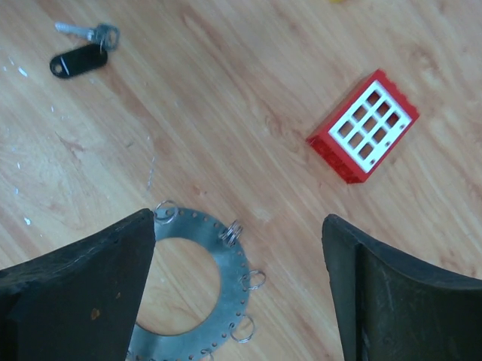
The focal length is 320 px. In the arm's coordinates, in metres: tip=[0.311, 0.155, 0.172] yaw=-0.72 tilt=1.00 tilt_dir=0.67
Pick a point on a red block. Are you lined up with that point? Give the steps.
Red block: at (356, 135)
Going straight down, the gripper lands at: (201, 215)
Error right in the picture: about 0.139 m
Error up in the picture: about 0.072 m
Picture right, in the arm's axes = (cos(yaw), sin(yaw)) = (cos(-0.72), sin(-0.72)) = (0.752, -0.659)
Picture up, in the arm's axes = (-sin(yaw), cos(yaw)) = (0.659, 0.752)
Move = error right * picture right + error up * picture up = 0.139 * (0.752, -0.659) + 0.072 * (0.659, 0.752) = (0.152, -0.037) m
Goal = tip + move = (0.311, 0.155) + (0.152, -0.037) = (0.463, 0.118) m
Length of the move = sqrt(0.152^2 + (-0.037)^2) = 0.156 m
Lined up (within 0.02 m)? 0.156 >= 0.02, so no
